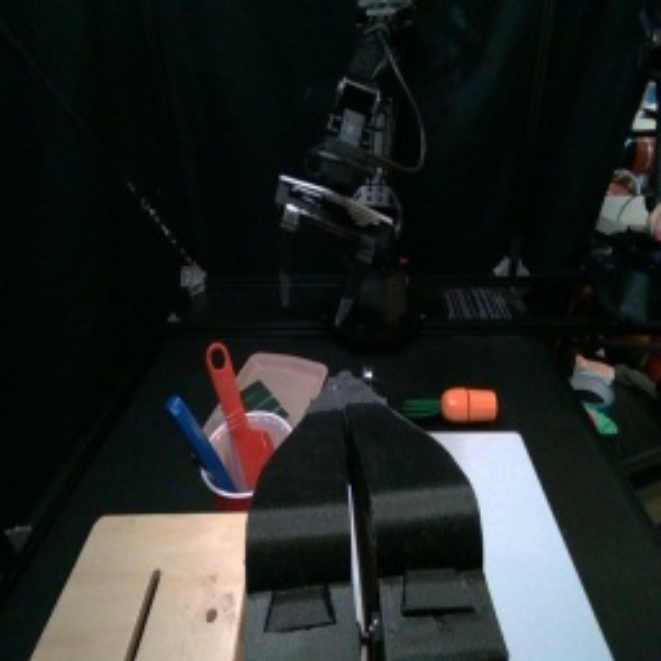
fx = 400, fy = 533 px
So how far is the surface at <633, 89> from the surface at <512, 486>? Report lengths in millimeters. Approximately 658 mm
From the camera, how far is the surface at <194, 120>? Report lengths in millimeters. Approximately 898 mm
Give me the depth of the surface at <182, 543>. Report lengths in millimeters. Approximately 357 mm
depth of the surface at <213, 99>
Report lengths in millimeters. Approximately 883 mm
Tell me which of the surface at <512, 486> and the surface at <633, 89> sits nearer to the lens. The surface at <512, 486>
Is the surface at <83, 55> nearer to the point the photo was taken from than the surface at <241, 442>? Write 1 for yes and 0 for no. 0
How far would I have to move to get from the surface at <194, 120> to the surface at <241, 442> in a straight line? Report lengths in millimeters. Approximately 665 mm
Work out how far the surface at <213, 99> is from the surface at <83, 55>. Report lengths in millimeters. Approximately 284 mm
